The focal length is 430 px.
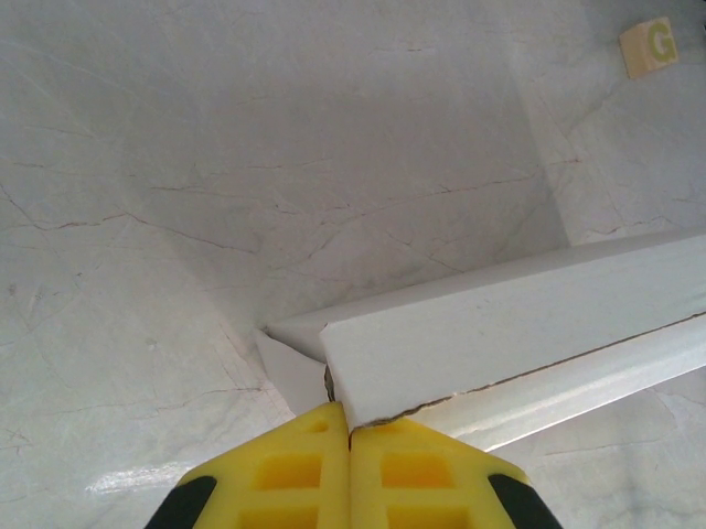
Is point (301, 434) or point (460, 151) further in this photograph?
point (460, 151)

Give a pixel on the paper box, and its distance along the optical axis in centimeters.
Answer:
(519, 331), 10.1 centimeters

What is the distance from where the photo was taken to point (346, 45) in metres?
0.23

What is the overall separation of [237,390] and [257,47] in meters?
0.17

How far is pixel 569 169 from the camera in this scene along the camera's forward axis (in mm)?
272

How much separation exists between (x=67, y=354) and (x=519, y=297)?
18.6cm

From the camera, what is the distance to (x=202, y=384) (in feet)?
0.67

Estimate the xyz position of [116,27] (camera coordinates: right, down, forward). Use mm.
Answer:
(-104, -108, 193)

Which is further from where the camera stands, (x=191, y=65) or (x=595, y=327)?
(x=191, y=65)

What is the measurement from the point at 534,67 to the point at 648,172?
0.366ft

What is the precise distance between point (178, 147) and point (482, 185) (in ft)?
0.55

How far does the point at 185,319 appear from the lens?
0.20 m

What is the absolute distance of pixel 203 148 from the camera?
0.672ft

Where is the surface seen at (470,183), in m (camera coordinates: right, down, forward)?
(0.071, -0.048, 0.250)

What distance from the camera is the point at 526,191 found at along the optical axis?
0.26 metres

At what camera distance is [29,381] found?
0.601 feet

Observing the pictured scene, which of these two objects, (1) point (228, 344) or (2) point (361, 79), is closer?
(1) point (228, 344)

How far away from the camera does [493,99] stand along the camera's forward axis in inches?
10.02
